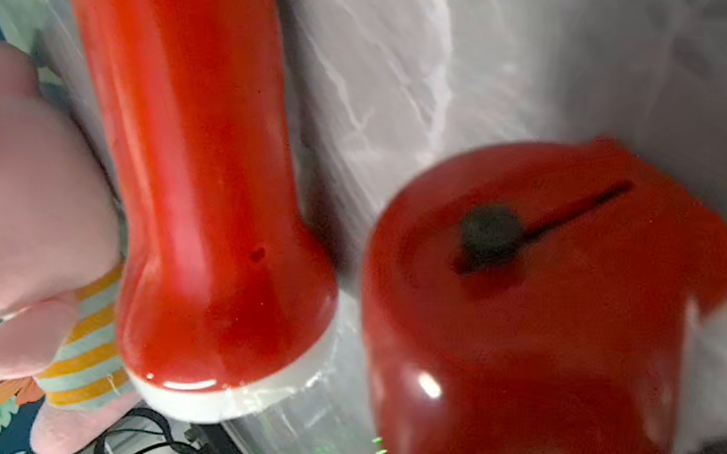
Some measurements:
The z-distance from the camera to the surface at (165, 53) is 11 cm.
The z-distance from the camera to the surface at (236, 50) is 12 cm.
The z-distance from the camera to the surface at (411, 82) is 10 cm.
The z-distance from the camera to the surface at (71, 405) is 40 cm.
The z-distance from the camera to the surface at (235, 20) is 12 cm.
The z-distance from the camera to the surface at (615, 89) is 6 cm.
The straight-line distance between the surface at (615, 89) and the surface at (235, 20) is 7 cm.
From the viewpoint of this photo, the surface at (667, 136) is 6 cm away.
